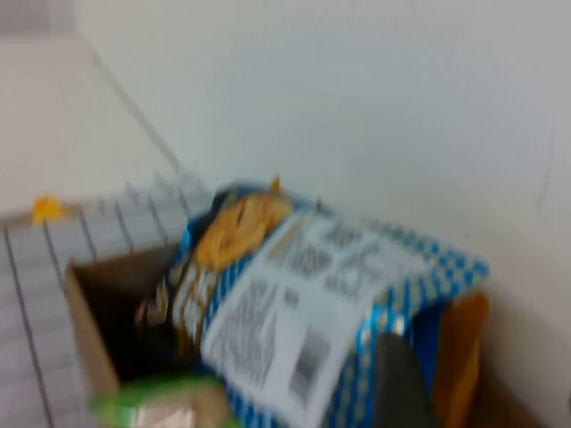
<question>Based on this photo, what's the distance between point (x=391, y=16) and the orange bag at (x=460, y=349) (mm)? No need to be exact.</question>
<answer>199 millimetres</answer>
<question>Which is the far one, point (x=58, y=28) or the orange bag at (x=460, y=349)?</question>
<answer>point (x=58, y=28)</answer>
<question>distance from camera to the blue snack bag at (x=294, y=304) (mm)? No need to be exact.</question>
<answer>282 millimetres</answer>
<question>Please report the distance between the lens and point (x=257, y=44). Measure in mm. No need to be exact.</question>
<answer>457 millimetres</answer>
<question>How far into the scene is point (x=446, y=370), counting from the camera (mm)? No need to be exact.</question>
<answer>328 millimetres</answer>
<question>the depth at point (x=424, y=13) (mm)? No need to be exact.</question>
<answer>295 millimetres</answer>
